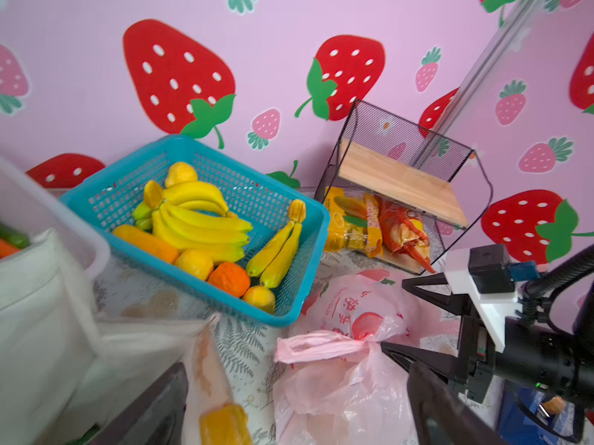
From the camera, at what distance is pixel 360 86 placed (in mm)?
587

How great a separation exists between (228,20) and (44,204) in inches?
14.29

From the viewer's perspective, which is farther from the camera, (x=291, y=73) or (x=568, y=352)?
(x=291, y=73)

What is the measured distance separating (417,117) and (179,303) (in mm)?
747

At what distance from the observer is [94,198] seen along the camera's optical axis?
1.215 feet

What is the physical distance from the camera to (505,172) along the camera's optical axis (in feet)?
2.10

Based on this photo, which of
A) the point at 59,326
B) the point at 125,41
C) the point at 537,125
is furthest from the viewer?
the point at 537,125

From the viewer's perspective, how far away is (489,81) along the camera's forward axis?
66.6cm

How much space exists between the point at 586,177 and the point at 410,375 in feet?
2.35

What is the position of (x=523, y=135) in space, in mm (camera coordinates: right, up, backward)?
(549, 197, -606)

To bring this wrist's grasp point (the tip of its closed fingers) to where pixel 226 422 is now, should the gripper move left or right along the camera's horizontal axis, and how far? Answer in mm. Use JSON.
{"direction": "left", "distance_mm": 51}

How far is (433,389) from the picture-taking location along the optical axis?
0.244 ft

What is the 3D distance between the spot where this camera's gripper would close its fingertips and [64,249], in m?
0.19

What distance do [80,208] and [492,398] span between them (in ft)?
2.46

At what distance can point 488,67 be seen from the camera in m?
0.65

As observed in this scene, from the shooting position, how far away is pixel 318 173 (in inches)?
28.37

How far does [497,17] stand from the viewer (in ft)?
1.96

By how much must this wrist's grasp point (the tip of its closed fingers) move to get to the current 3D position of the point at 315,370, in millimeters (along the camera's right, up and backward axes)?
(21, -104, -187)

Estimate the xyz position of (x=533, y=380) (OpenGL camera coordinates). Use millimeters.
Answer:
(216, -135, -219)

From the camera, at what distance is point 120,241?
0.32 metres

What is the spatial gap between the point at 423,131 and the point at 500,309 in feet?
2.21

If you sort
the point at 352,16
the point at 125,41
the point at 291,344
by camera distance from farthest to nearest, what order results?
the point at 352,16, the point at 125,41, the point at 291,344

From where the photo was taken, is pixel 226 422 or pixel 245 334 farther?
pixel 245 334

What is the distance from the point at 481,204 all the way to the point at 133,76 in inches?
33.30

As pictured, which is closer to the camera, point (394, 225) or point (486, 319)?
point (486, 319)

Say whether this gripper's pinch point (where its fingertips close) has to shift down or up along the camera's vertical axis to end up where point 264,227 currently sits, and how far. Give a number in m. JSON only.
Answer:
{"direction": "up", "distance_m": 0.043}

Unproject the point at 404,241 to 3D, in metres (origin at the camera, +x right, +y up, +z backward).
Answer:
(0.220, -0.039, -0.507)
